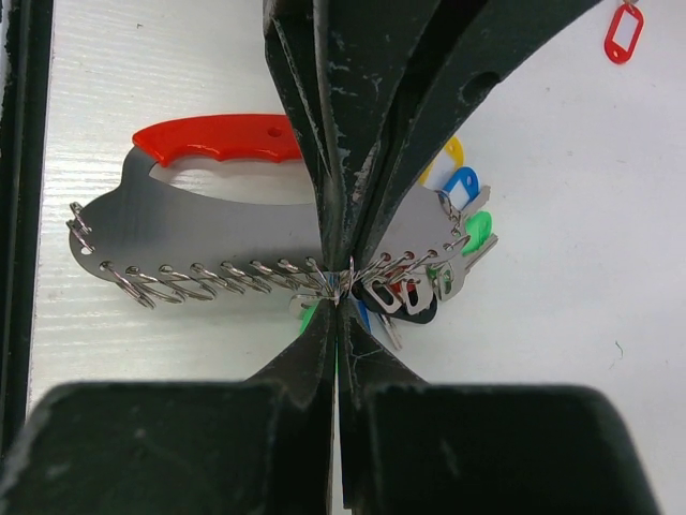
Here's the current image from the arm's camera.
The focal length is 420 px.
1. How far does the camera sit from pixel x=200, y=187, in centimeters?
Around 18.6 centimeters.
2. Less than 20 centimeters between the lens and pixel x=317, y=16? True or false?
true
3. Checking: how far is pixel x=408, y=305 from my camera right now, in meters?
Roughly 0.200 meters.
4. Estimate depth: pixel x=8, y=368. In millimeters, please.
Around 156 millimeters.
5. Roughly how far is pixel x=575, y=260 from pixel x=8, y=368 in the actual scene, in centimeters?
Close to 28.6 centimeters.
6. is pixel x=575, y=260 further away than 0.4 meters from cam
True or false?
false
